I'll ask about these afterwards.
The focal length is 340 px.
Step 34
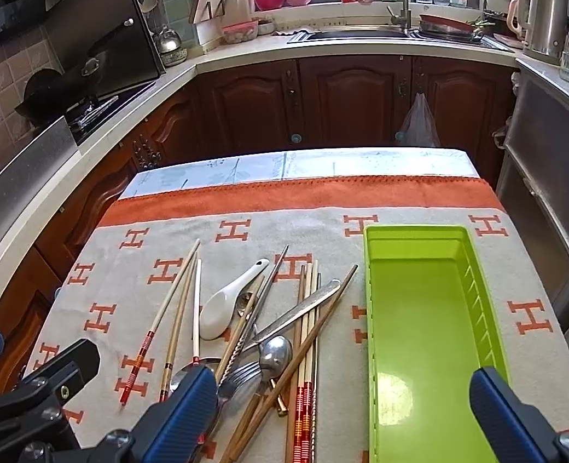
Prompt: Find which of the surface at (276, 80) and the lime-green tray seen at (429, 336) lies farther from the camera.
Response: the surface at (276, 80)

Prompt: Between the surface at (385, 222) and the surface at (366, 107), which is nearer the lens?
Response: the surface at (385, 222)

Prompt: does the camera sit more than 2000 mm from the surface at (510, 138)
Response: no

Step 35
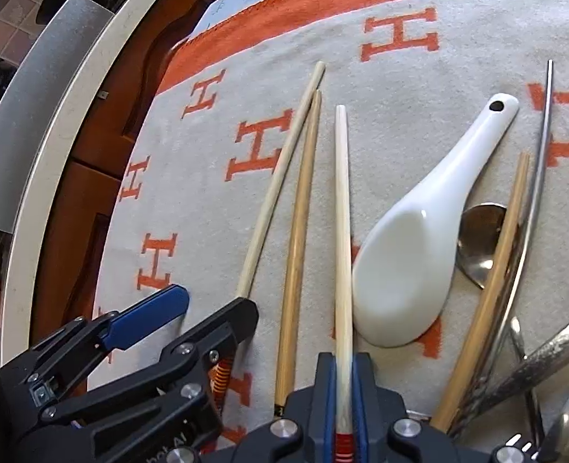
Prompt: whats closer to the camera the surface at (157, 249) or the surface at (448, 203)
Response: the surface at (448, 203)

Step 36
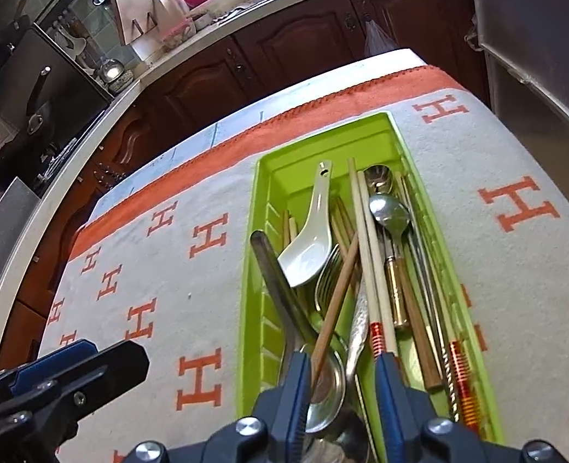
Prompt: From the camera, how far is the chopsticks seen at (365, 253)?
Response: around 204 mm

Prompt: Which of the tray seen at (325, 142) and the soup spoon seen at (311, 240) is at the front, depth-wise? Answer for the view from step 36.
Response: the soup spoon

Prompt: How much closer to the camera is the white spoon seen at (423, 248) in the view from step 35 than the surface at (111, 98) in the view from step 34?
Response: 770 mm

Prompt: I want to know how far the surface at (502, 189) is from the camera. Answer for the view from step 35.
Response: around 108 mm

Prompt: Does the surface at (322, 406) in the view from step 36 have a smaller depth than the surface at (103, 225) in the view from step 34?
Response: yes

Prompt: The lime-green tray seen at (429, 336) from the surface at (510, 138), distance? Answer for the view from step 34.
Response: around 996 mm

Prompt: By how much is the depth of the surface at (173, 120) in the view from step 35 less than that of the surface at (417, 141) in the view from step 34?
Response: 760 mm

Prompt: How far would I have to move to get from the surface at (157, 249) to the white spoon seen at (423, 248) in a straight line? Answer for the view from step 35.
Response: around 198 mm

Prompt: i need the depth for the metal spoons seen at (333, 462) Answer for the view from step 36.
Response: around 124 mm

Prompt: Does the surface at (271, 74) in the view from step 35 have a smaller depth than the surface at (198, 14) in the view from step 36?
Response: yes

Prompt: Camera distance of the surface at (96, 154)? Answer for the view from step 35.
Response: around 386 mm

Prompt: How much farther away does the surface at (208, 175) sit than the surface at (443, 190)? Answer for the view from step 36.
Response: around 191 mm

